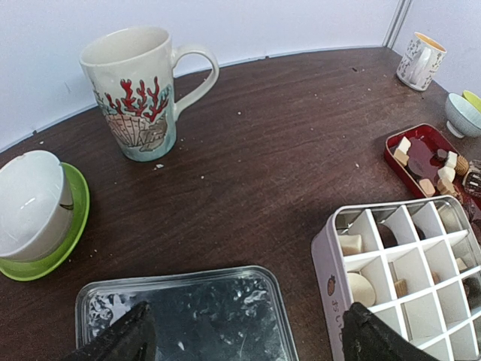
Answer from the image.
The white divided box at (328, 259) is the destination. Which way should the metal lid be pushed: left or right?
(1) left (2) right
2

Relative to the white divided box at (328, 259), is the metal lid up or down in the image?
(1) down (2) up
1

